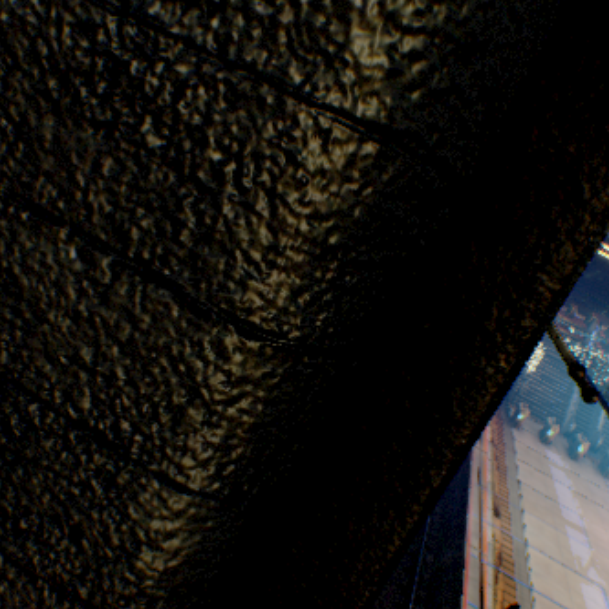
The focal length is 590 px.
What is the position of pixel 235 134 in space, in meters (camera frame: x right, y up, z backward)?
(-0.12, 0.30, -1.08)

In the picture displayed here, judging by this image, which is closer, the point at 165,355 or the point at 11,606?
the point at 165,355

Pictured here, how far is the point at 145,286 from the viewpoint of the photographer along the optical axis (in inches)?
46.2

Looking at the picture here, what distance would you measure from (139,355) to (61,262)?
0.82 feet

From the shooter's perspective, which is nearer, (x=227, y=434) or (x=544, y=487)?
(x=227, y=434)

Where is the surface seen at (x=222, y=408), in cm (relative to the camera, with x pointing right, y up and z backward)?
(-17, -21, -117)

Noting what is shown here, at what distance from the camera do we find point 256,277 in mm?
1105

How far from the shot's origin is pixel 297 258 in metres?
1.09

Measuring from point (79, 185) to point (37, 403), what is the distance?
486mm

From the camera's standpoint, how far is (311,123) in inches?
40.9

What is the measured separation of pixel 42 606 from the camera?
4.49 feet

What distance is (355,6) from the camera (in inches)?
39.2

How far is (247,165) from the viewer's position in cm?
108

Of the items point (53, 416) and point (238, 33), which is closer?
point (238, 33)

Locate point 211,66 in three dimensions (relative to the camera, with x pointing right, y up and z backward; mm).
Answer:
(-164, 412, -1078)

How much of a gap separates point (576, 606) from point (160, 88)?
2346 cm

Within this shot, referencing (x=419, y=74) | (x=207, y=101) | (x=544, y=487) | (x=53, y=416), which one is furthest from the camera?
(x=544, y=487)

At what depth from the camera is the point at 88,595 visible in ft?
4.34

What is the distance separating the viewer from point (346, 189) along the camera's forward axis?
106 centimetres

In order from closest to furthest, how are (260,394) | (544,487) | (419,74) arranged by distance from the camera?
(419,74)
(260,394)
(544,487)

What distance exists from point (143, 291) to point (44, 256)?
235mm

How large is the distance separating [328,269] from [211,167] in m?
0.28

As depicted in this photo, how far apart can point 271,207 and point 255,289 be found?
0.15 metres
